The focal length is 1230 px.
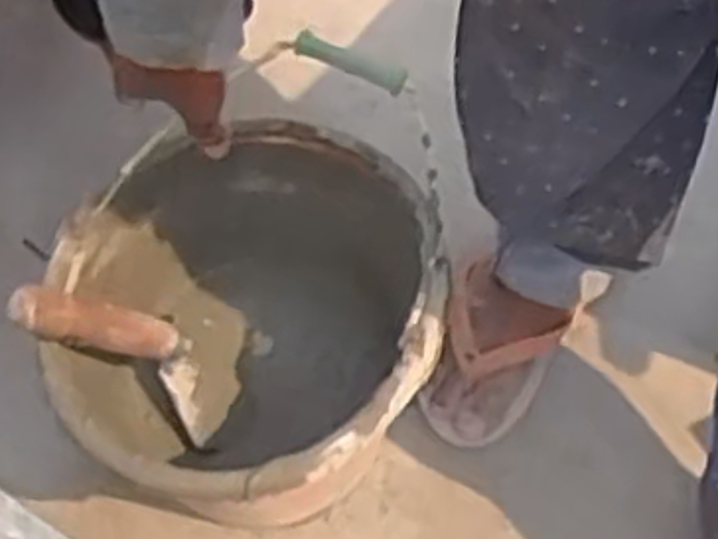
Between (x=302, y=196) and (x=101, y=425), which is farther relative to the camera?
(x=302, y=196)

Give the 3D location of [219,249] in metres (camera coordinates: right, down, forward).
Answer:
(-0.106, -0.015, 0.932)

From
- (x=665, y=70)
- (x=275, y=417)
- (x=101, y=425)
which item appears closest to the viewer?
(x=665, y=70)

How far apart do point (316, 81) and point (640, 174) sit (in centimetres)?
42.5

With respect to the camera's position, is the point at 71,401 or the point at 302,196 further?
the point at 302,196

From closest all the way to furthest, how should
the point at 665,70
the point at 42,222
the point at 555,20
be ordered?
1. the point at 555,20
2. the point at 665,70
3. the point at 42,222

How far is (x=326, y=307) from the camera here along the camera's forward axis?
0.955m

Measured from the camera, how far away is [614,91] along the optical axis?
698mm

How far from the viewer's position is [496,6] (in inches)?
25.74

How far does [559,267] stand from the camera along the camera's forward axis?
3.124 ft

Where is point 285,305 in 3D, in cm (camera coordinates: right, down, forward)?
(-5.7, 2.7, 94.6)

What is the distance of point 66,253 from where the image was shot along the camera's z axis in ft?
2.745

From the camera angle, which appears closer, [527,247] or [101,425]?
[101,425]

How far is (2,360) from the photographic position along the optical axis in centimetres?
106.4

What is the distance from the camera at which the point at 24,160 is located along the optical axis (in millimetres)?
1137

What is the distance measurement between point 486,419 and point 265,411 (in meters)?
0.177

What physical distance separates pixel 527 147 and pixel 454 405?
0.279 metres

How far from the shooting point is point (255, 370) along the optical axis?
94.5 centimetres

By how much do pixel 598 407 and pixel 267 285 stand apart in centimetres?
28.3

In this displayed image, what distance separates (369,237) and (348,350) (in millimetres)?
87

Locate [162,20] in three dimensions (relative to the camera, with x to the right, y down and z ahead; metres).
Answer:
(-0.095, -0.120, 0.590)

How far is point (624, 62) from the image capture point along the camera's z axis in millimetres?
681

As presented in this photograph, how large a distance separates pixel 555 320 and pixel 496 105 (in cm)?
28.6
